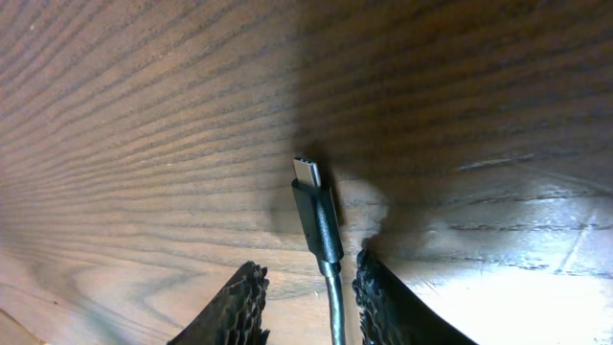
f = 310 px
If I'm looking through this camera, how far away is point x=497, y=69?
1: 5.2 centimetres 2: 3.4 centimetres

1

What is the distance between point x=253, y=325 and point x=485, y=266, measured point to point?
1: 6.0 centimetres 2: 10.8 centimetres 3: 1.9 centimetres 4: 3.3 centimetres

1

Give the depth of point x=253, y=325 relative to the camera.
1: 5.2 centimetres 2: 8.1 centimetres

2

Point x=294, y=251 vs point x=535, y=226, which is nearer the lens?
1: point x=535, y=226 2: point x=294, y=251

1

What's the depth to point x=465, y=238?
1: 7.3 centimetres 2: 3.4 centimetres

1

